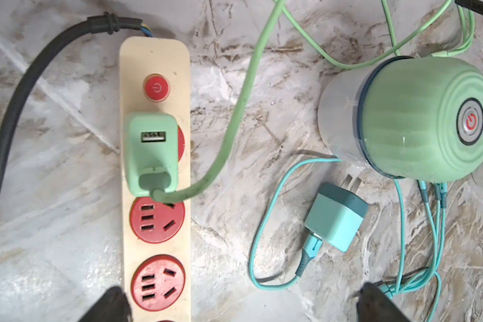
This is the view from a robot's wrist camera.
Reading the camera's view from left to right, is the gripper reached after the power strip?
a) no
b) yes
b) yes
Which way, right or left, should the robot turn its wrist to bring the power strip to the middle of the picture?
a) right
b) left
b) left
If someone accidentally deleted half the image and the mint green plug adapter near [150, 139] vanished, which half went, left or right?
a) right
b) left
b) left
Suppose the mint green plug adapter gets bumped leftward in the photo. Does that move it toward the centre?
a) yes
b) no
b) no
